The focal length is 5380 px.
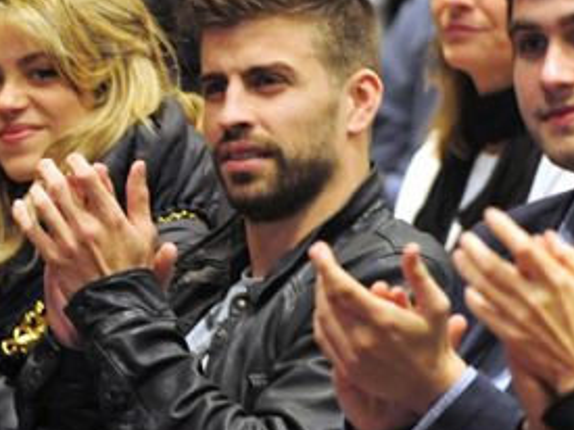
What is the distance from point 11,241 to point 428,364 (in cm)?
300

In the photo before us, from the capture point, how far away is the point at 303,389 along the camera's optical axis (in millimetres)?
8606

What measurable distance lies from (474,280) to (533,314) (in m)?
0.10

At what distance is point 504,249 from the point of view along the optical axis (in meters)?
9.04

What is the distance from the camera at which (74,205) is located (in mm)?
8898

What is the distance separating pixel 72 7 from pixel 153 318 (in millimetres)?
1921

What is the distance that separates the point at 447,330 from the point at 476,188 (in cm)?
388

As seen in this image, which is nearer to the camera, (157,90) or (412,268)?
(412,268)

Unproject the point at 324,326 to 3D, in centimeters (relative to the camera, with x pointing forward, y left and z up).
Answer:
(782, -5, -16)

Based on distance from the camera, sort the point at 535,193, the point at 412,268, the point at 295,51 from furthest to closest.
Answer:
1. the point at 535,193
2. the point at 295,51
3. the point at 412,268

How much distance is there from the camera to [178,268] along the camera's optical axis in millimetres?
9889

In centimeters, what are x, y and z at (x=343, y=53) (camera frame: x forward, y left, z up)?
(950, -10, 29)

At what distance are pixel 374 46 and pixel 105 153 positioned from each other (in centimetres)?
79

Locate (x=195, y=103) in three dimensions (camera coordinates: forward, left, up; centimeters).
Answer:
(1075, 18, 22)

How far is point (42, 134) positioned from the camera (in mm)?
10541

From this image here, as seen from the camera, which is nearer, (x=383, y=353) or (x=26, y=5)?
(x=383, y=353)

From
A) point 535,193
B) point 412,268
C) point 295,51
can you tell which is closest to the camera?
point 412,268

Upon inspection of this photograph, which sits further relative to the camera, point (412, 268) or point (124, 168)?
point (124, 168)

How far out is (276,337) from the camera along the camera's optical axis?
29.1ft

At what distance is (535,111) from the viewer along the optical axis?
9241 mm

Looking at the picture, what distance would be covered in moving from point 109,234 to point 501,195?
253 cm

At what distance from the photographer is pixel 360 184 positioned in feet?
30.6

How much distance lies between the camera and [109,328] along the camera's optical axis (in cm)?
871
